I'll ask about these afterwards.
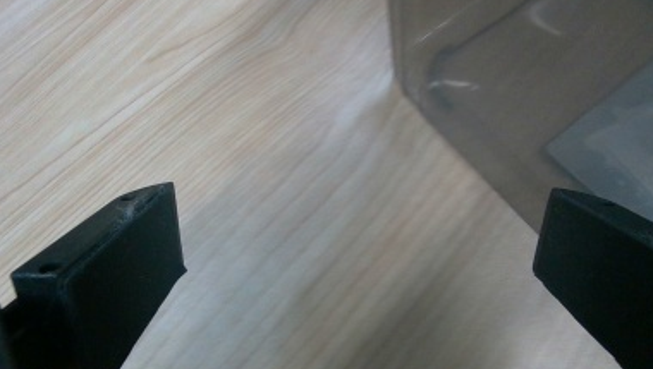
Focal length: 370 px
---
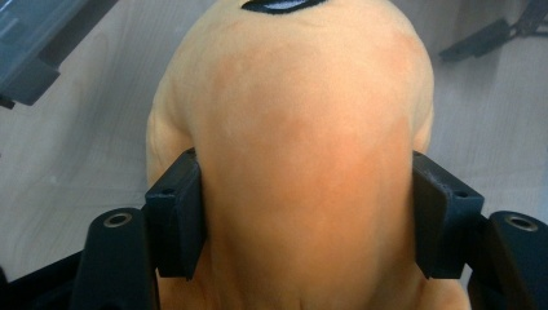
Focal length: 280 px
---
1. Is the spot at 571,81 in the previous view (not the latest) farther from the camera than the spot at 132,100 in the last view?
no
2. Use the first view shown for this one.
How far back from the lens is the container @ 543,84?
6.0 inches
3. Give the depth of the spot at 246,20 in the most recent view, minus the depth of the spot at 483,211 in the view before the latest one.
-2.0 inches
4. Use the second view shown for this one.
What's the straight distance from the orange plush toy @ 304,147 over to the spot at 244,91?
1.0 inches
